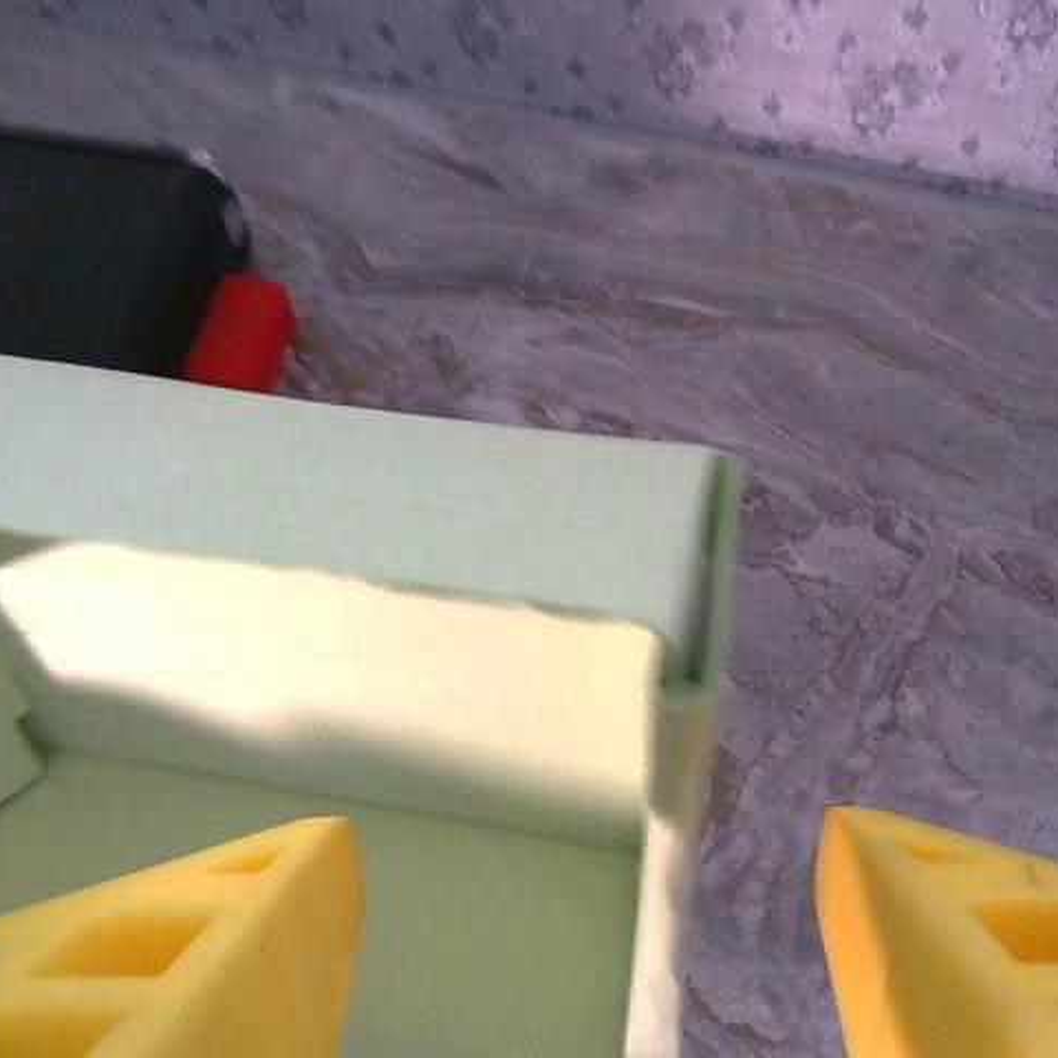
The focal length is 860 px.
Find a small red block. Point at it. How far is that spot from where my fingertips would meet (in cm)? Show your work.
Where the fingertips would meet: at (590, 856), depth ≈ 9.3 cm
Small red block: at (247, 329), depth ≈ 39.4 cm
Forward = object depth - fingertip depth = 39.4 - 9.3 = 30.1 cm
Right of the fingertips ≈ -15.4 cm
Down from the fingertips ≈ -12.8 cm
Straight-line distance = √(forward² + right² + down²) = √(30.1² + (-15.4)² + (-12.8)²) = 36.2 cm
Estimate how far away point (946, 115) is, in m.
0.477
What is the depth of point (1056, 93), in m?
0.453
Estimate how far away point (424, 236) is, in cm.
46.1
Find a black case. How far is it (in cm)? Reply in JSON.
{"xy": [20, 243], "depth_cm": 36.3}
